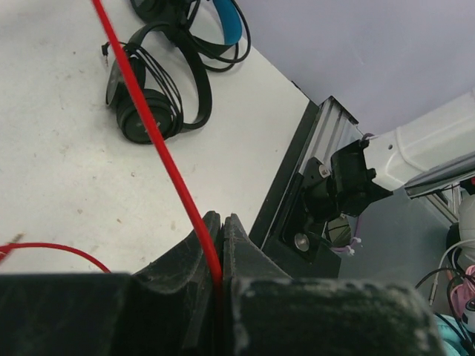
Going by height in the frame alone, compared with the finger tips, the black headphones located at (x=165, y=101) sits higher.
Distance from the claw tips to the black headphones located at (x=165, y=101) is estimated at 27.9 cm.
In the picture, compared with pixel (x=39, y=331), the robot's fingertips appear higher.
